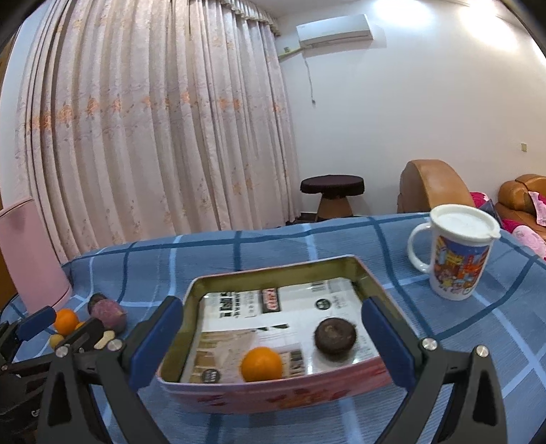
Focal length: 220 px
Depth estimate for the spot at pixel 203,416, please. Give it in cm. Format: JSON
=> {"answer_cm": 11.7}
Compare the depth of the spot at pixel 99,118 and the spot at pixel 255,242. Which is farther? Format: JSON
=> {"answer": "spot at pixel 99,118"}
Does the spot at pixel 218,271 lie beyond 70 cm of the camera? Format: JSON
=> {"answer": false}
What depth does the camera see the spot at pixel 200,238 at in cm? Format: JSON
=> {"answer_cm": 33.1}
